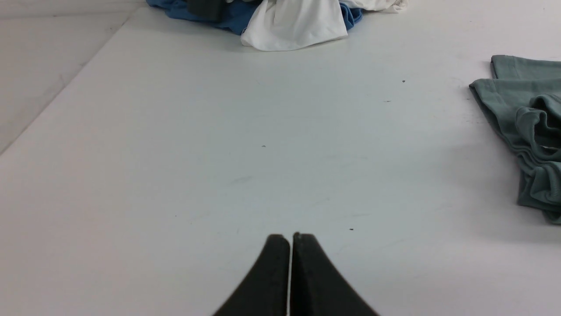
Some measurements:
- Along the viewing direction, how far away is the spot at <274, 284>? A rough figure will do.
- 0.09 metres
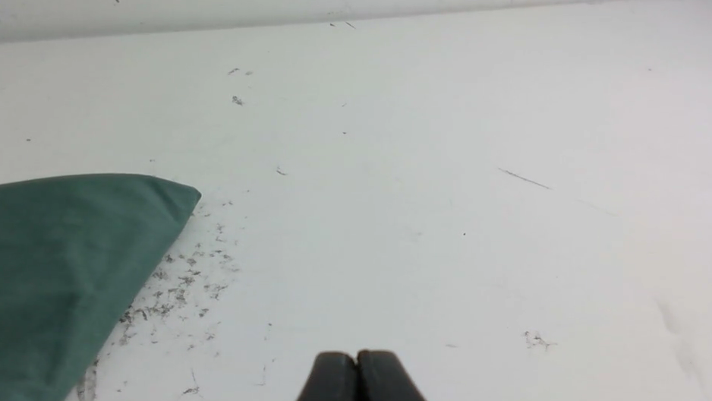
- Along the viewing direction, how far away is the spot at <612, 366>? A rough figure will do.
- 0.32 metres
